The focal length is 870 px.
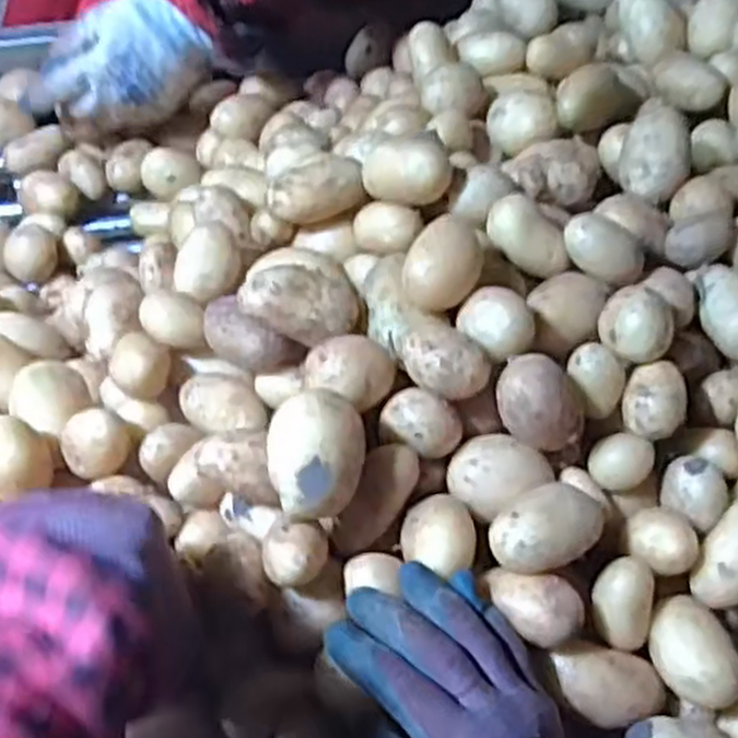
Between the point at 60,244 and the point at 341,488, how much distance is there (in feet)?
1.315

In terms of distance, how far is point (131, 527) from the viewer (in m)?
0.360

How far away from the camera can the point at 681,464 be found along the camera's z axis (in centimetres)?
46.7

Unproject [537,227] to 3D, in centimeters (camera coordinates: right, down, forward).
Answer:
(9.6, -7.8, 50.7)

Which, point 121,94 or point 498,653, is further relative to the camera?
point 121,94

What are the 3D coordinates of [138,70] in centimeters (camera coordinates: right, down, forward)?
(-18.1, -23.0, 72.0)

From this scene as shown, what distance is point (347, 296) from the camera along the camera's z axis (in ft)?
1.593

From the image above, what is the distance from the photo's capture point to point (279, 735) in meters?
0.402

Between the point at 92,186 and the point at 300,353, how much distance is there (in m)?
0.364

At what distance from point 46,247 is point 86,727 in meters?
0.498

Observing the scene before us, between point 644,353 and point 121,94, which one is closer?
point 644,353

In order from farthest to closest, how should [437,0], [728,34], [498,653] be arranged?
1. [437,0]
2. [728,34]
3. [498,653]

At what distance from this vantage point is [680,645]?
0.422 metres

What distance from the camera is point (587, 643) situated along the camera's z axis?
437 mm

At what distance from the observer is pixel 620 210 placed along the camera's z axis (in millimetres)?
523

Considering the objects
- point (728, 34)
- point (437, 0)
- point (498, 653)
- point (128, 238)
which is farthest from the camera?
point (437, 0)

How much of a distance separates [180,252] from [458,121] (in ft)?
0.695

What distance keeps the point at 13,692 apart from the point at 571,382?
32.1 cm

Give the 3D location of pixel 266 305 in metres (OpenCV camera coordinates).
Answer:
(-0.055, -0.032, 0.477)

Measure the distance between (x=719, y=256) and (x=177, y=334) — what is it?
0.321 meters

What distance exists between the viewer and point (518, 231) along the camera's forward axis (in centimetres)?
51.0

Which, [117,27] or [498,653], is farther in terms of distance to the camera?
[117,27]

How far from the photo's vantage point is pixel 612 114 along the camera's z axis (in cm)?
60.1
